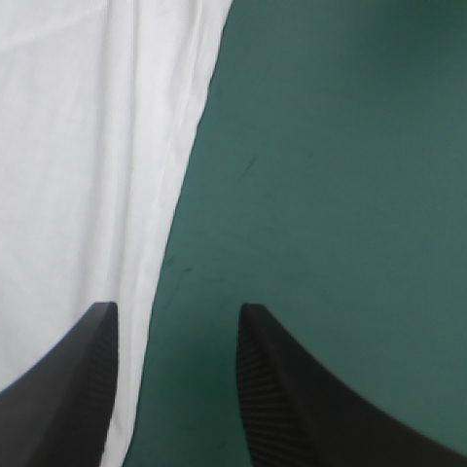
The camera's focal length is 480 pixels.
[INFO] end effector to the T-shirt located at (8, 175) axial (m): 0.204
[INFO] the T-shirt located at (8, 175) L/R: left
